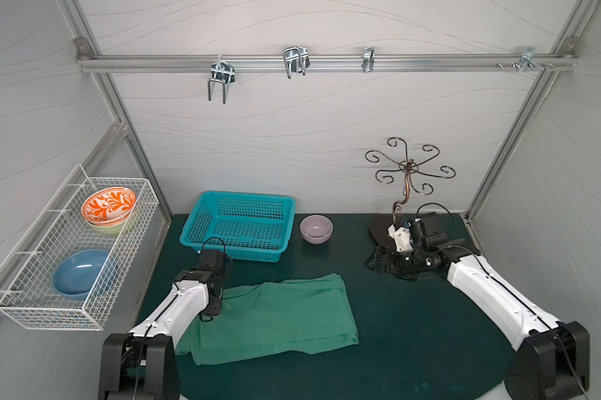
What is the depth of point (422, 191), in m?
0.843
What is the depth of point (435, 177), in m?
0.883
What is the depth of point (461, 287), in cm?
58.1
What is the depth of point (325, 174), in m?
1.143
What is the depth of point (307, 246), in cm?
115.7
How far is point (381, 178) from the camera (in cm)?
87.0
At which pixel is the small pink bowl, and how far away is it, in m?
(316, 229), 1.145 m
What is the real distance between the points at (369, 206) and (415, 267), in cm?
55.7
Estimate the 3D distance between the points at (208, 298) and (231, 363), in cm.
29.1
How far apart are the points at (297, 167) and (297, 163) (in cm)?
1.5
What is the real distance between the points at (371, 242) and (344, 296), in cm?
26.8
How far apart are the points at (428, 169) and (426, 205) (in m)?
0.290
